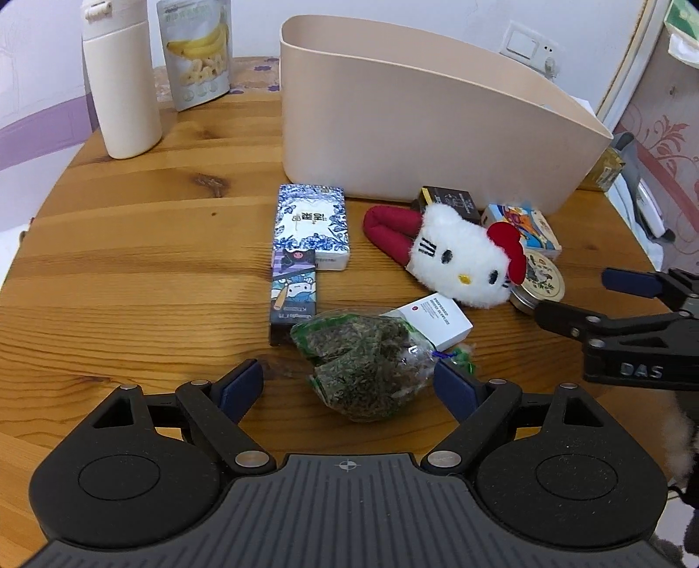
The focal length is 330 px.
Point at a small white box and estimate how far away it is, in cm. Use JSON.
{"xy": [435, 316], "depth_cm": 18.3}
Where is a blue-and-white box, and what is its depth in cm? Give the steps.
Location: (311, 216)
Opposite edges: (275, 222), (347, 230)
Apparent size = √((347 - 275)² + (230 - 222)²) = 72 px
Real size ≈ 4.6 cm
Depth = focal length × real size / apparent size = 330 × 4.6 / 72 = 21.1 cm
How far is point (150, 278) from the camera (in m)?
0.186
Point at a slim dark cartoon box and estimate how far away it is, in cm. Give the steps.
Location: (292, 298)
Opposite edges: (270, 297), (315, 298)
Apparent size = √((315 - 270)² + (298 - 297)²) = 45 px
Real size ≈ 2.3 cm
Depth = focal length × real size / apparent size = 330 × 2.3 / 45 = 16.9 cm
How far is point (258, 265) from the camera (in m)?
0.204
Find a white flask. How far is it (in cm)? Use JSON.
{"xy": [117, 64], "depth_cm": 17.3}
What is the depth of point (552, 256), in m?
0.242
